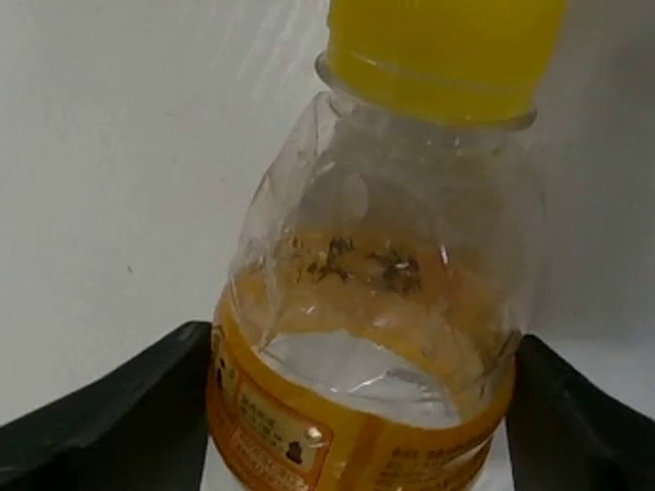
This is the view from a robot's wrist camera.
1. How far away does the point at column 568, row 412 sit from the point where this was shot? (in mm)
Roughly 95 mm.
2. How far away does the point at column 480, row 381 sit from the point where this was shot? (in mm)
Roughly 117 mm.
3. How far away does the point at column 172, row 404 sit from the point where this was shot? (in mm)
Roughly 115 mm.
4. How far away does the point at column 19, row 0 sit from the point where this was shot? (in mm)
Roughly 162 mm.
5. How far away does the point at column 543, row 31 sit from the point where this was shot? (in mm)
Roughly 101 mm.
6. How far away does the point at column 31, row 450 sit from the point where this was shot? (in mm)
Roughly 86 mm.
